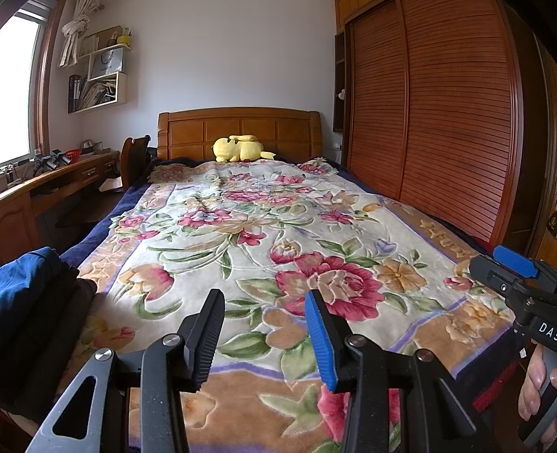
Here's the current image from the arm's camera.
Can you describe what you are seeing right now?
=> I see a bedroom with a large bed under a floral cover, a yellow plush toy by the wooden headboard, a desk on the left, a tall wooden wardrobe on the right, and dark gripper fingers in the foreground.
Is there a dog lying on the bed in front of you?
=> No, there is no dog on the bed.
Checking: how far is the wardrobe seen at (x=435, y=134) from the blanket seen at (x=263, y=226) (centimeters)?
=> 93.5cm.
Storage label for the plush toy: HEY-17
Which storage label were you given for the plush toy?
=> The storage label for the plush toy is HEY-17.
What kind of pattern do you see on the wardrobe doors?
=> The wardrobe doors have horizontal slats.
